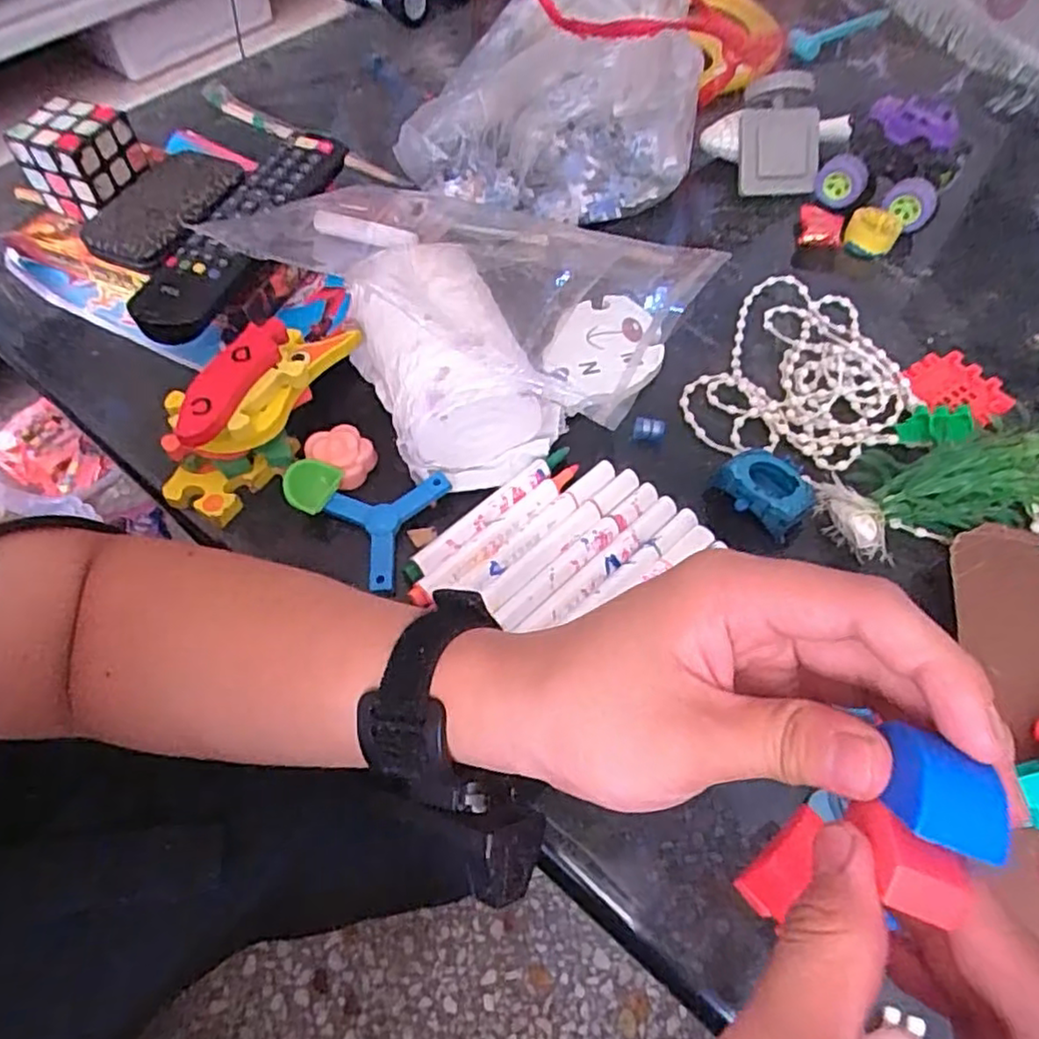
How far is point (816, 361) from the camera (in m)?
0.389
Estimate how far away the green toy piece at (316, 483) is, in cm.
34.5
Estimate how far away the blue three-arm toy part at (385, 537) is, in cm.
34.2
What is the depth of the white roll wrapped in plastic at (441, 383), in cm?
36.4
